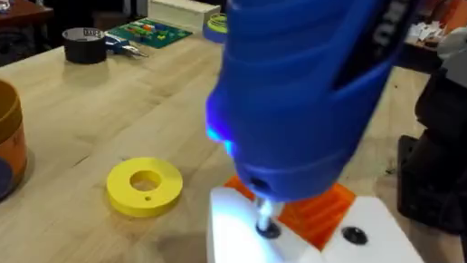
Give your best guess for how wide the black tape roll is. Reply in plain English. Measured across, the black tape roll comes to 8.1 centimeters.
Between the black tape roll at (85, 45) and the screwdriver at (307, 80), how far is it? Reply in plain English. The estimated distance from the black tape roll to the screwdriver is 64.2 centimeters.
Camera-to-green mat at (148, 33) range? Reply in plain English. The green mat sits 85.7 centimeters from the camera.
